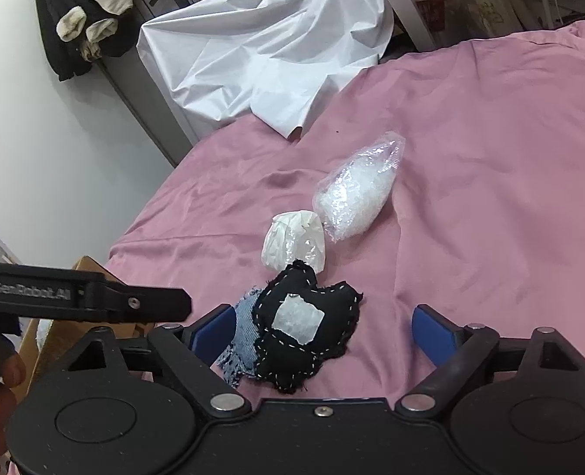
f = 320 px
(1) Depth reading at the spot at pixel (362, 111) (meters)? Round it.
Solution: Roughly 0.36 m
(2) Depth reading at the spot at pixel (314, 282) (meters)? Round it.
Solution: Roughly 0.18 m
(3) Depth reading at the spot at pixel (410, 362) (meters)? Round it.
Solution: Roughly 0.14 m
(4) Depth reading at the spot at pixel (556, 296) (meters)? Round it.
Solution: Roughly 0.11 m
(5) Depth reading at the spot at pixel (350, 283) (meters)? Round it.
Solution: Roughly 0.19 m
